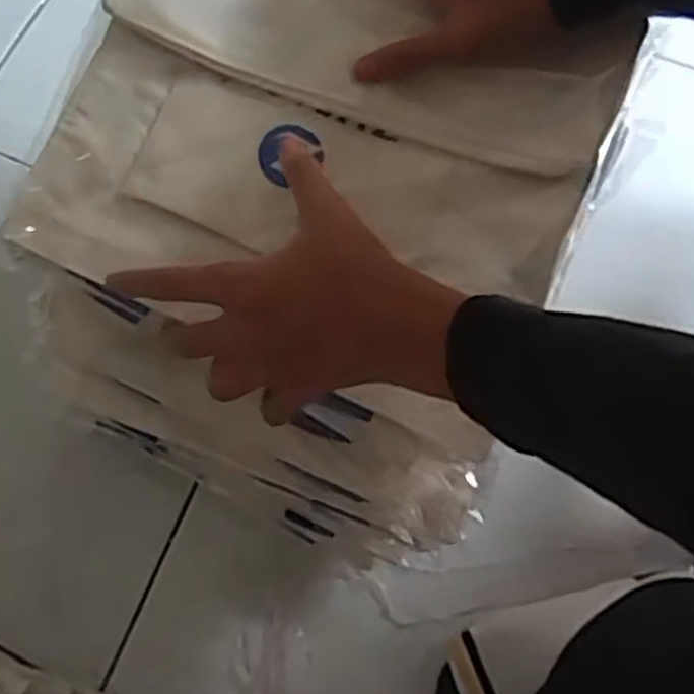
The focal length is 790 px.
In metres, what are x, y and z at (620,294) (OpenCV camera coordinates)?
(0.259, -0.057, 0.834)

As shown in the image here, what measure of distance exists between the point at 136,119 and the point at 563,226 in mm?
236

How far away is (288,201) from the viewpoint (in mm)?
431

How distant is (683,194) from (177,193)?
601mm

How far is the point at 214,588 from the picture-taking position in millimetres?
696

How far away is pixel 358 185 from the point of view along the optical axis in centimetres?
44.0

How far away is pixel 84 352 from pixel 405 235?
22.4 cm

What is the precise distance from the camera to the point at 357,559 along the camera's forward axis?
67.9 centimetres

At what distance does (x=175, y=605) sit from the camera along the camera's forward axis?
685mm

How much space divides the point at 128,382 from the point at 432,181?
23.0cm

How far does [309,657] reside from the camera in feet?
2.245

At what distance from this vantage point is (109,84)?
428 mm

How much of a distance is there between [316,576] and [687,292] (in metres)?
0.446

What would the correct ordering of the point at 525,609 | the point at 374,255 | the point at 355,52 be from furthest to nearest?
1. the point at 525,609
2. the point at 355,52
3. the point at 374,255

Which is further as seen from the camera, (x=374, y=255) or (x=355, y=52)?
(x=355, y=52)

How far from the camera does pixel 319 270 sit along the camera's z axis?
363 millimetres

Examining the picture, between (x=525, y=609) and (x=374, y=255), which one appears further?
(x=525, y=609)

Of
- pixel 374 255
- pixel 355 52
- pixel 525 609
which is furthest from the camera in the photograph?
pixel 525 609

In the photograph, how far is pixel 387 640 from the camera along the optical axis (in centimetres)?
70.0

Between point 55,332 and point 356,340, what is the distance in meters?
0.251

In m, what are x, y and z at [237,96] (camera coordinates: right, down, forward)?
(-0.061, -0.141, 0.430)

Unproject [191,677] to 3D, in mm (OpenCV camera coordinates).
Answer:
(-128, 257, 667)
